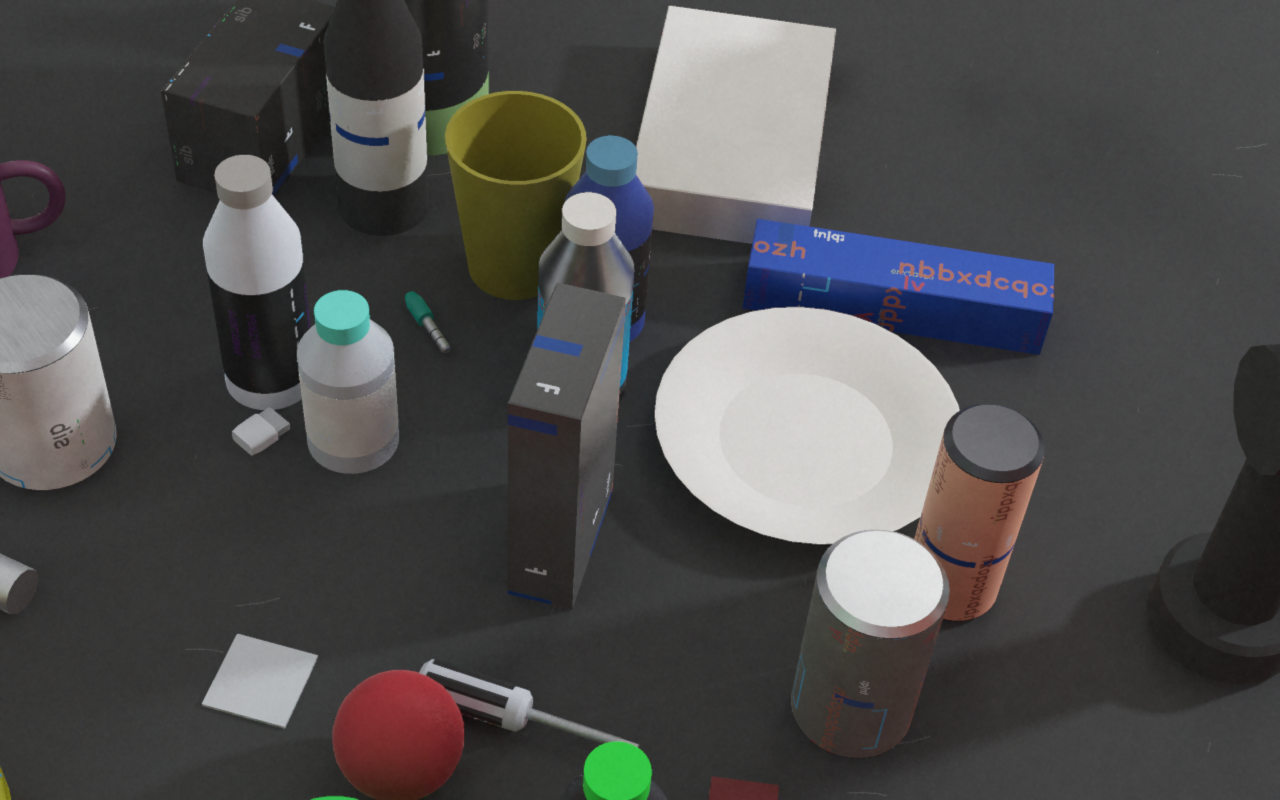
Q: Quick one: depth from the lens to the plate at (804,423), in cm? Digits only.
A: 116.0
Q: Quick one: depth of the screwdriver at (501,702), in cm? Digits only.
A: 99.6
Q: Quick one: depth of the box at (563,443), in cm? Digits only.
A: 95.8
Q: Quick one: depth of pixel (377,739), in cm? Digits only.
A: 93.6
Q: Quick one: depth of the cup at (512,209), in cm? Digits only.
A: 114.7
